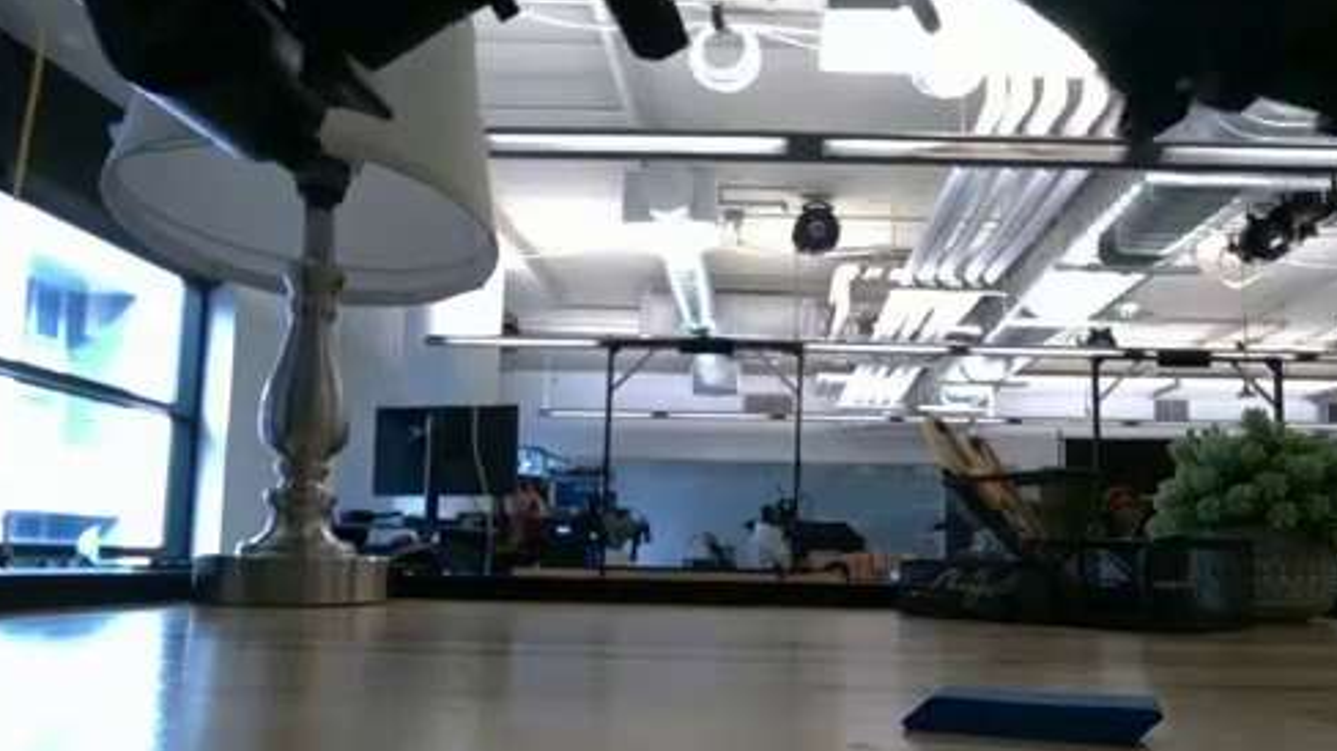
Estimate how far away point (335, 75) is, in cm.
34.1
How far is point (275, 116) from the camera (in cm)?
36.3
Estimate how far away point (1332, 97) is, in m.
0.333
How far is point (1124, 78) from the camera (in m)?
0.368
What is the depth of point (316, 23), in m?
0.342
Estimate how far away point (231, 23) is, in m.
0.333
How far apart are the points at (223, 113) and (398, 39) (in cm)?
7.3
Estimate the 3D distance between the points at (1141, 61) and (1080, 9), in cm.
3.2
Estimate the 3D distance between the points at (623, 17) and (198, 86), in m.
0.177
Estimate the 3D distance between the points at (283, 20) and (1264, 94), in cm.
41.3
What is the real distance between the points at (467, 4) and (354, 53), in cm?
4.9
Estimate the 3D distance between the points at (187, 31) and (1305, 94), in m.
0.412
